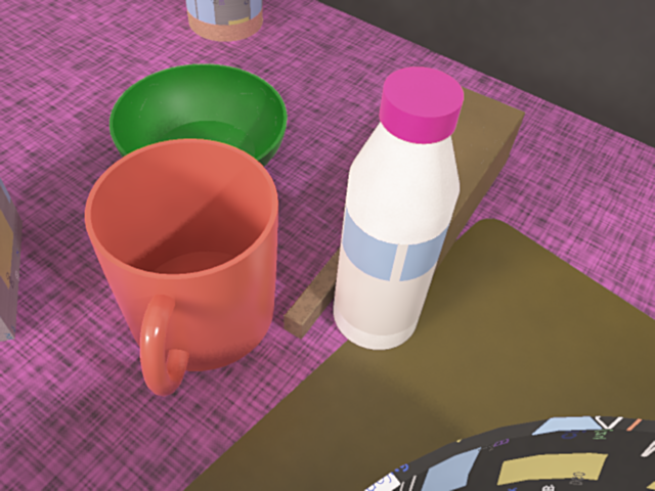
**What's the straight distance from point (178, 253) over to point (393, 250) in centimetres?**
14.9 cm

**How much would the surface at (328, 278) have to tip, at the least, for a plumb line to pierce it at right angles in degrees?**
1 degree

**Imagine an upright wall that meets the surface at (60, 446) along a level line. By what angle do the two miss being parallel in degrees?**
90 degrees

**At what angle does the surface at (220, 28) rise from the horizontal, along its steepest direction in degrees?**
89 degrees

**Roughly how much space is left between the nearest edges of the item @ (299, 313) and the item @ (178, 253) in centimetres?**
0.8 cm

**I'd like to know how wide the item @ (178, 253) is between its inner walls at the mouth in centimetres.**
8.0 cm

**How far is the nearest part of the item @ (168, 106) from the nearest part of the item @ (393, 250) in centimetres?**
8.4 cm

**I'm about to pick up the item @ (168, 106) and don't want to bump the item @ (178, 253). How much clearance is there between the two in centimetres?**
2.4 cm

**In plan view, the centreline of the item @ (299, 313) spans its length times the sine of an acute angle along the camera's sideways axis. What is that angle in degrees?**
28 degrees

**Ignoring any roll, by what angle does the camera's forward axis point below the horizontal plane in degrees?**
51 degrees

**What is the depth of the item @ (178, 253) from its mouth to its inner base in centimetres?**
8.3 cm

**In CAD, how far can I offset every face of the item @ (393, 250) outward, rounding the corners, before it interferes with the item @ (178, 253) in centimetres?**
3.1 cm

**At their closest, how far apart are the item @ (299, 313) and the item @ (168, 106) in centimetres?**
7.1 cm

